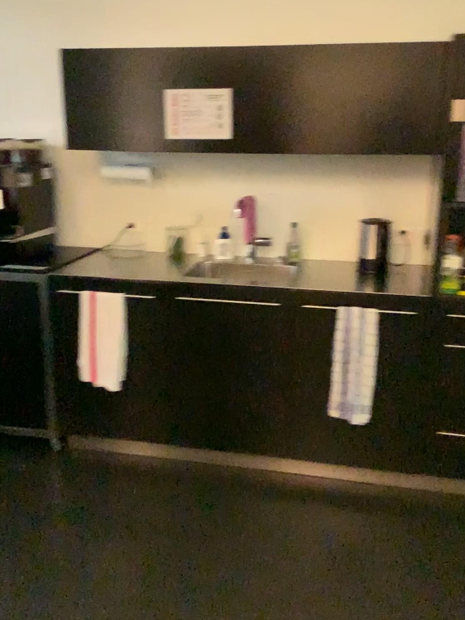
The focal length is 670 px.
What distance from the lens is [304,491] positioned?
301 cm

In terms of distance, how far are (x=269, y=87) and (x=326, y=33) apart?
1.55 ft

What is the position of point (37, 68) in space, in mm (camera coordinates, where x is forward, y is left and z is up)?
(3384, 993, 1229)

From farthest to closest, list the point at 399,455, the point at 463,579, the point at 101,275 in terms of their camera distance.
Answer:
the point at 101,275 > the point at 399,455 > the point at 463,579

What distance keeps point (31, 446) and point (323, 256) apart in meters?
1.71

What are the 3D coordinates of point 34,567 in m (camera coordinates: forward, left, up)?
(2.46, 0.71, -0.93)

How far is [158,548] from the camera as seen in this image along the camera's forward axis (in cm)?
257

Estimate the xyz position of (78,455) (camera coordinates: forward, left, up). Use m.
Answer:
(3.23, 0.73, -0.69)

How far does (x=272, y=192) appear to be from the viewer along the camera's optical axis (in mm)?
3328

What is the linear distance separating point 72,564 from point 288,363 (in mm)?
1153

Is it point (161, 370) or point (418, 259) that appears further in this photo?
point (418, 259)

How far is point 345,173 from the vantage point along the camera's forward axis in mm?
3241

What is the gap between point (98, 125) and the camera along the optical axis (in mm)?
3040

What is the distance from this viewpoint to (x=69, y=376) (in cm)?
315

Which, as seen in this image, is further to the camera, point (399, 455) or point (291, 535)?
point (399, 455)

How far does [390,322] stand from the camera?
277 centimetres

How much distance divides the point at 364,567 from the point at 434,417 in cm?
70

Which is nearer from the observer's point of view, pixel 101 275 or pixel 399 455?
pixel 399 455

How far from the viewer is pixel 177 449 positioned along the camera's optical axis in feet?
10.3

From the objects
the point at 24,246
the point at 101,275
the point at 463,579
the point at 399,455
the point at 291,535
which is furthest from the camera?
the point at 24,246

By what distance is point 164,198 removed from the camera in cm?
344

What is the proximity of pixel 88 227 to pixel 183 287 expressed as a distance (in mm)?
917

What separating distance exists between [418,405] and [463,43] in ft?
4.74
